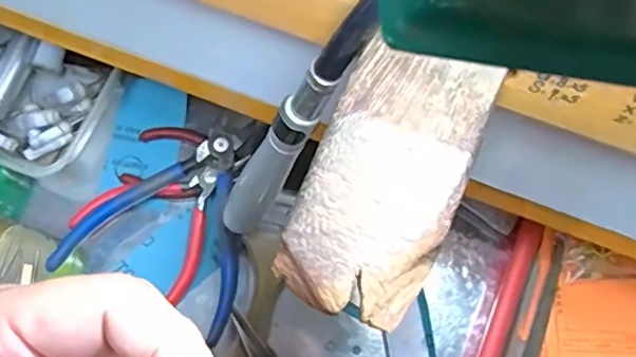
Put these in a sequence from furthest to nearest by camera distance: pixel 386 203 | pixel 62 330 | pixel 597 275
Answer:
pixel 597 275 > pixel 386 203 > pixel 62 330

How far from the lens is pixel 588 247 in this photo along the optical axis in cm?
39.3

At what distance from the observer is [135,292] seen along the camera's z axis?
0.542ft

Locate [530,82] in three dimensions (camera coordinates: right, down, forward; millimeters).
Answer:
(71, -32, 206)

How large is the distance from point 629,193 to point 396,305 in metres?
0.13

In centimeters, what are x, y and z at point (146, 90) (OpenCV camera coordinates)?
(-12.6, -6.5, 45.2)

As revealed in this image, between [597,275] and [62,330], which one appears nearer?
[62,330]

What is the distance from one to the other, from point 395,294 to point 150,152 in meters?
0.30

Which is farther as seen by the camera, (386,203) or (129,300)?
(386,203)

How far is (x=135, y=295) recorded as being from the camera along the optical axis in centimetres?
16.4

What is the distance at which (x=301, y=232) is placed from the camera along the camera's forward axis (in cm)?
18.2

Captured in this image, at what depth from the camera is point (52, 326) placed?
6.34 inches

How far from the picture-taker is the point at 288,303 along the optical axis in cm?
41.2

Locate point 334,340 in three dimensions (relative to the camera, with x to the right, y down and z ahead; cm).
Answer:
(1.1, 10.6, 40.3)

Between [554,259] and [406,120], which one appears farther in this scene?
[554,259]

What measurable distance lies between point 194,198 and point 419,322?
17.3cm

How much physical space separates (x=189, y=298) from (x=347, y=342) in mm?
111

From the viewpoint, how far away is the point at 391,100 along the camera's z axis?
0.19 metres

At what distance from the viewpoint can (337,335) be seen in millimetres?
404

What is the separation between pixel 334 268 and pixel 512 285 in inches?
9.33

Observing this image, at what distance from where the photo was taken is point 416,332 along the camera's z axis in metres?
0.39

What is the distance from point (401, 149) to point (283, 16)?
7.6 centimetres

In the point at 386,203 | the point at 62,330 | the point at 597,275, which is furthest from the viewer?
the point at 597,275
